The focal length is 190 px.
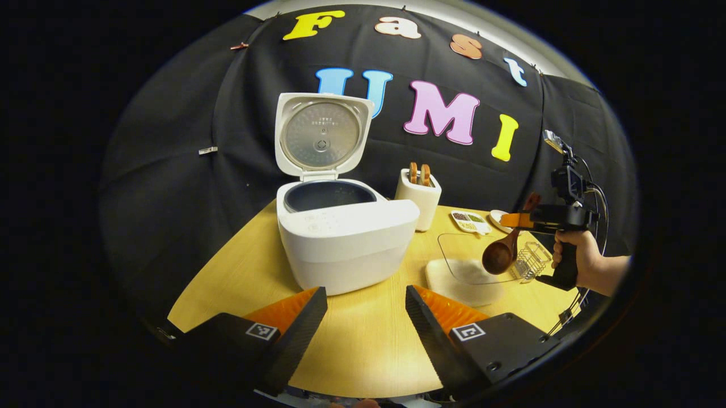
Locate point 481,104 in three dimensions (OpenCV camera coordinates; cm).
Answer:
(55.3, -56.1, 59.2)

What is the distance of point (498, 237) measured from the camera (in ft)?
1.887

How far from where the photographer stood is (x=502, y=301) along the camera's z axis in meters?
0.283

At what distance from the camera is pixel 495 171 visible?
76.5cm

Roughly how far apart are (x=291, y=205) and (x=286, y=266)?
0.512ft

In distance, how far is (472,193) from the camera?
82.4 cm

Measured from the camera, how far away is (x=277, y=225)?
1.661ft

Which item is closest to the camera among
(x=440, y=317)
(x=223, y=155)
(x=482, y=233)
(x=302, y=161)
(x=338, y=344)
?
(x=440, y=317)

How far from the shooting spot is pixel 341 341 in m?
0.216

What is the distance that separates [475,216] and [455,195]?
0.639 ft

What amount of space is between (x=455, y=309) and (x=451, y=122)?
2.753 ft

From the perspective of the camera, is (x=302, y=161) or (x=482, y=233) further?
(x=482, y=233)

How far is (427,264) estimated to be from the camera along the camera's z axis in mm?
386

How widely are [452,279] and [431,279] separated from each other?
0.173 ft

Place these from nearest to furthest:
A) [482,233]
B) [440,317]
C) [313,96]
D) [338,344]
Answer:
[440,317], [338,344], [313,96], [482,233]

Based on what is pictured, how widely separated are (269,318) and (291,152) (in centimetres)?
41.6

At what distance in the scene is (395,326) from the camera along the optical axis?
0.837ft

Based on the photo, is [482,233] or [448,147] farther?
[448,147]

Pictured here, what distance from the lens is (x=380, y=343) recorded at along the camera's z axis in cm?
21.8

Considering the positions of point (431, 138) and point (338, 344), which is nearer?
point (338, 344)

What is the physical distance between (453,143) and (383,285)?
2.415 ft

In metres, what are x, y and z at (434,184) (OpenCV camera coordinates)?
(0.222, -0.086, 0.544)

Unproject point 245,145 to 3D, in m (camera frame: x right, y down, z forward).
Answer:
(-0.555, -0.328, 0.662)
